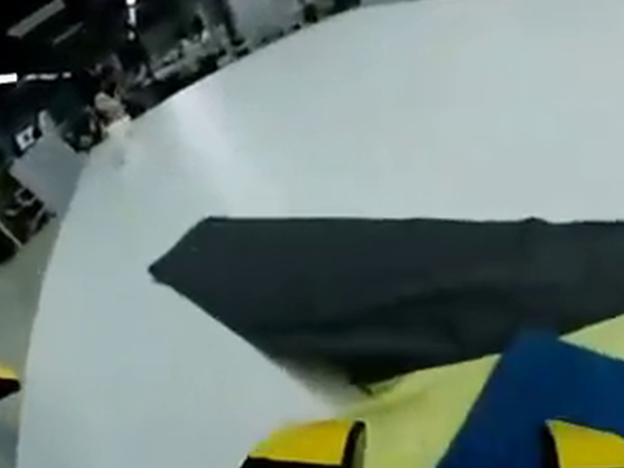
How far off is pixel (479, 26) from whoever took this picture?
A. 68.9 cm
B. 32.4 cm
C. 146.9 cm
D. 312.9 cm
A. 68.9 cm
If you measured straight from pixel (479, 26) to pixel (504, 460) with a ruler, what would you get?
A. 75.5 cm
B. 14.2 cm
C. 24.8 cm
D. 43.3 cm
A. 75.5 cm
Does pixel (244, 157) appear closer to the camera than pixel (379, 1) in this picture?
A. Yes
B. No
A. Yes
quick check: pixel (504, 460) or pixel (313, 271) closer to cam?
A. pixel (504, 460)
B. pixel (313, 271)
A. pixel (504, 460)
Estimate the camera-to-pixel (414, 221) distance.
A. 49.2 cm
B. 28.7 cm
B. 28.7 cm
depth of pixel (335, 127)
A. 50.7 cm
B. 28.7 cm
A. 50.7 cm
